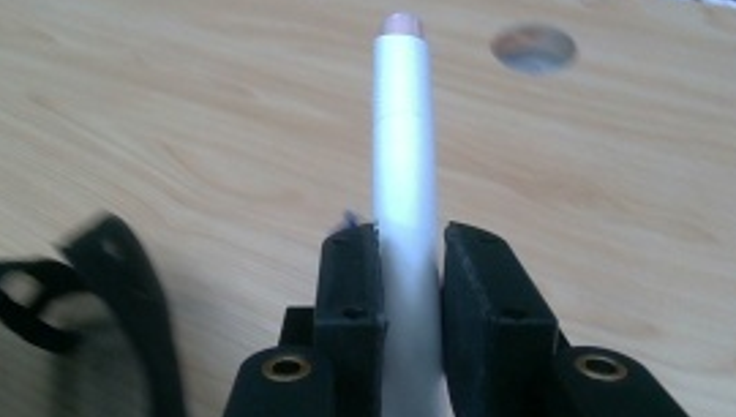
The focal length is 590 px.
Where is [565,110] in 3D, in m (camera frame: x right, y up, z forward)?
(0.109, 0.054, 0.335)

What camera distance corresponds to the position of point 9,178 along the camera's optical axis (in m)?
0.34

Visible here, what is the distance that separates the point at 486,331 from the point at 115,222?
0.627 ft

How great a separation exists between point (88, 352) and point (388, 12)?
0.949 ft

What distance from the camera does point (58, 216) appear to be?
0.31 meters

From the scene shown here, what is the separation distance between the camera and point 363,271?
8.6 centimetres

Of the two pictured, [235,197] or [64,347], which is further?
[235,197]

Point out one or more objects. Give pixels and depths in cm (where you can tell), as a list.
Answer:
- white pen (402, 197): 10.1 cm
- black pouch (102, 320)

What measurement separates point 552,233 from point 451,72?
0.13 metres

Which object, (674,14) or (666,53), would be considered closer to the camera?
(666,53)

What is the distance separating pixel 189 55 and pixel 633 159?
0.931ft

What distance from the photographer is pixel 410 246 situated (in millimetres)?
98

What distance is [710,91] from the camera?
0.34m

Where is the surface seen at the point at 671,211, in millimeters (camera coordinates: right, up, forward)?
(142, -2, 282)

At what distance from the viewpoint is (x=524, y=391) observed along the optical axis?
74 millimetres

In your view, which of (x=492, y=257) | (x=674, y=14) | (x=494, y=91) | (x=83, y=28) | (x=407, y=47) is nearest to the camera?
(x=492, y=257)

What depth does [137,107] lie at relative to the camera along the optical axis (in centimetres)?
37.0

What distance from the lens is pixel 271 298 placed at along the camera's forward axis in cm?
26.8
